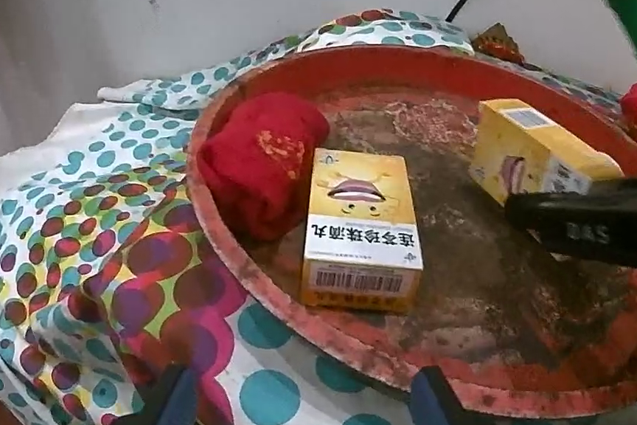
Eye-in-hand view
From this view, does the small carton seen at (365,259) appear narrower than 6 cm? True or false?
Answer: true
To be centred horizontally in the shot, must the red tray seen at (528,333) move to the right or to the left?
Answer: left
The small carton seen at (365,259) stays where it is. Does the red tray seen at (528,333) need to be moved left or right to reach it?
Answer: left
The small carton seen at (365,259) is the goal: which vertical direction on screen gets the red tray seen at (528,333) there?
Answer: up
